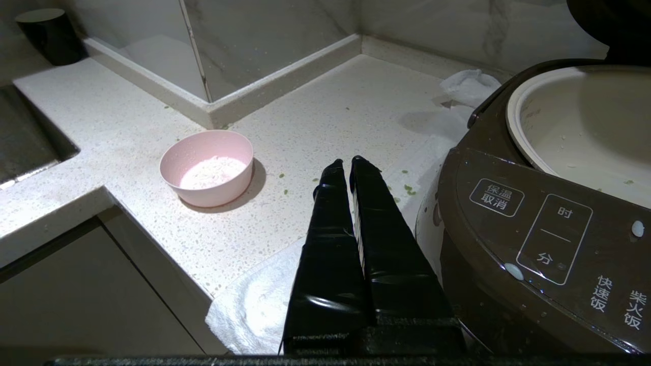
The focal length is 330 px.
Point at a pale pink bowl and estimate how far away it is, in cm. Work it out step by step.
Pixel: (220, 143)
Endpoints: (159, 168), (252, 168)
Size in pixels = 252 − 159 = 93 px
Physical size ≈ 12.2 cm
Distance from the camera = focal length × physical size ÷ size in pixels = 330 × 12.2 ÷ 93 = 43.3 cm
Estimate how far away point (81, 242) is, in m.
0.482
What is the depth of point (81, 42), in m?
0.738
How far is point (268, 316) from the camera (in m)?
0.316
